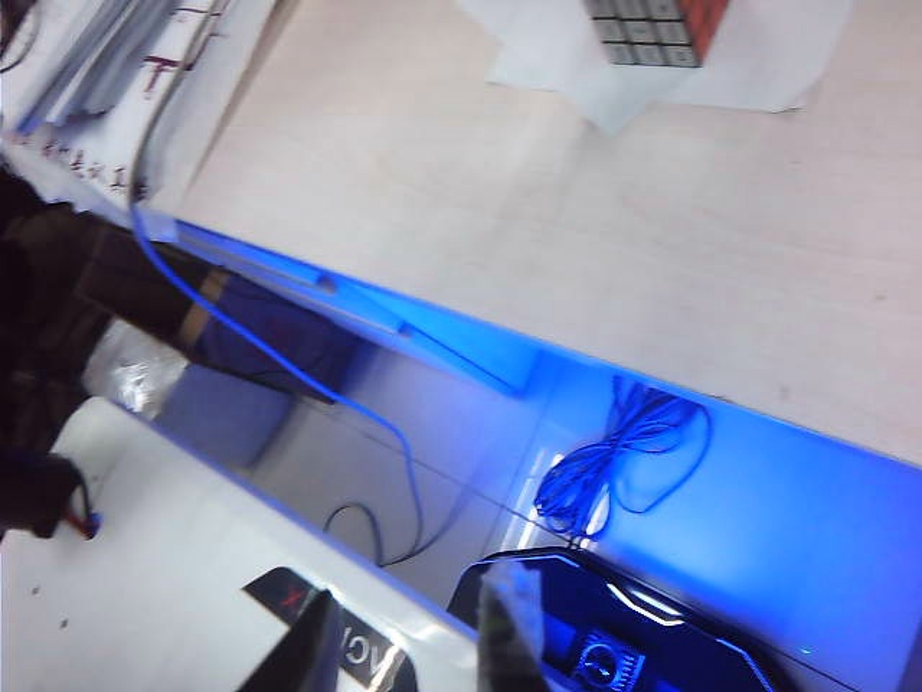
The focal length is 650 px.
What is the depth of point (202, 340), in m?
1.266
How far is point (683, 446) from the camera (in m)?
1.064
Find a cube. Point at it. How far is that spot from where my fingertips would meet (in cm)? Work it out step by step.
Where the fingertips would meet: pixel (408, 599), depth ≈ 9.6 cm
Cube: pixel (641, 32), depth ≈ 36.3 cm
Ahead = object depth − fingertip depth = 36.3 − 9.6 = 26.7 cm
Right of the fingertips ≈ 10.4 cm
Down from the fingertips ≈ -20.9 cm
Straight-line distance = √(ahead² + right² + down²) = √(26.7² + 10.4² + (-20.9)²) = 35.5 cm
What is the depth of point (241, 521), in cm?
43.7
